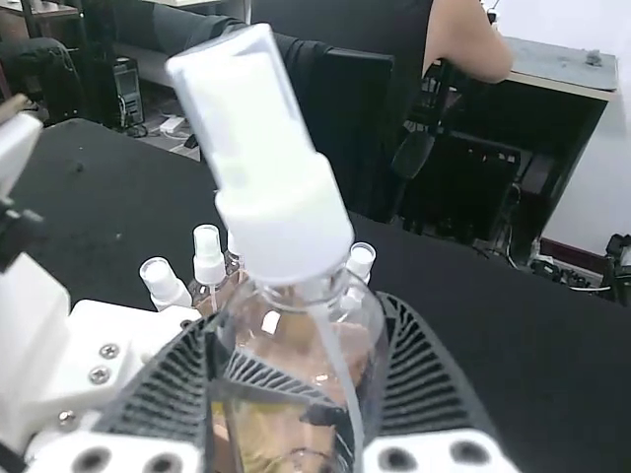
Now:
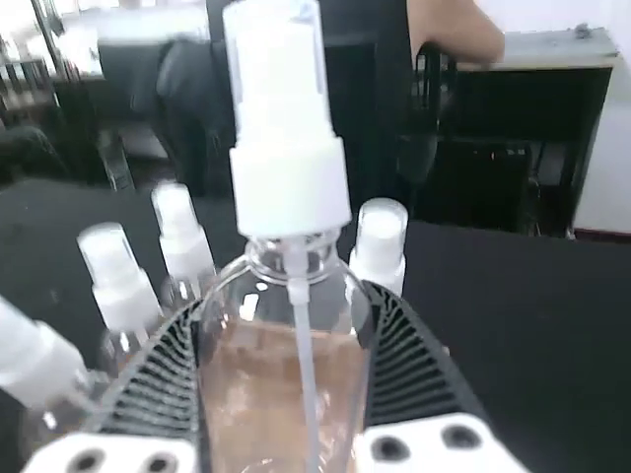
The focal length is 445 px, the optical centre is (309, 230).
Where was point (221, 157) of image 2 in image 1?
hidden
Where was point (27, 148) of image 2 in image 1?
[47, 60]
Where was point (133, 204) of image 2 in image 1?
[175, 164]
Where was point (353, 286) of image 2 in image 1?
moved
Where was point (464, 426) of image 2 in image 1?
on the gripper
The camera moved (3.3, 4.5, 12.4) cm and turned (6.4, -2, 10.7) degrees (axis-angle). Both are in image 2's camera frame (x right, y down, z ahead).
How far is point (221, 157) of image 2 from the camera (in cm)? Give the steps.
In image 1: hidden, so can't triangulate
Depth by eye: about 75.2 cm
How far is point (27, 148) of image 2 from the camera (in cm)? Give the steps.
In image 1: (47, 60)
Lens distortion: small
Corrected for the turn = (47, 60) rotated by (-6.4, 2, -10.7) degrees = (54, 164)
Parallax in x = 54 - 27 = 27 px
Pixels from centre = 54 - 309 = -255 px
Depth = (focal length * move right - pixels from centre * move ahead) / parallax = (445 * 3.3 - (-255) * 12.4) / 27 = (1468.5 - (-3162)) / 27 = 4630.5 / 27 = 171.5 cm
